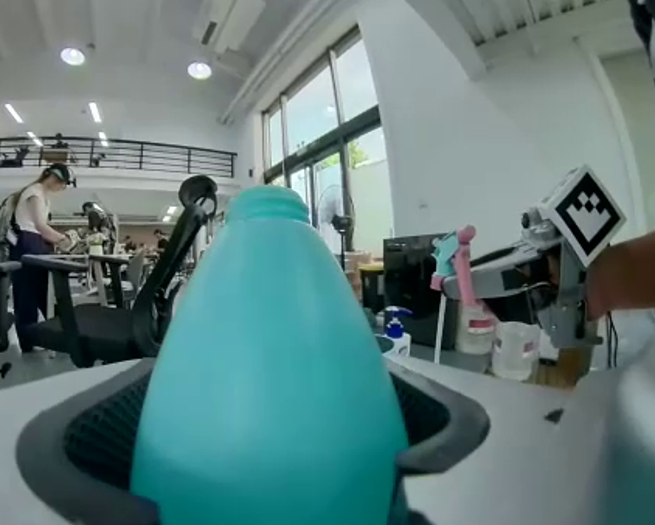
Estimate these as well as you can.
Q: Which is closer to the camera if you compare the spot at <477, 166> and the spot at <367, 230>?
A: spot at <477, 166>
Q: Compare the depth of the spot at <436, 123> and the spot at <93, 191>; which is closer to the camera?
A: spot at <436, 123>
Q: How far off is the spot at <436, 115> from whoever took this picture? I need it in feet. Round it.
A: 7
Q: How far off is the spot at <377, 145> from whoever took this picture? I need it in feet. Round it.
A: 10
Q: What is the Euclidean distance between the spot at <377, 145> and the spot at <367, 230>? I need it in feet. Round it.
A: 4
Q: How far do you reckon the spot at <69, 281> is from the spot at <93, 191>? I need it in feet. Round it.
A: 17
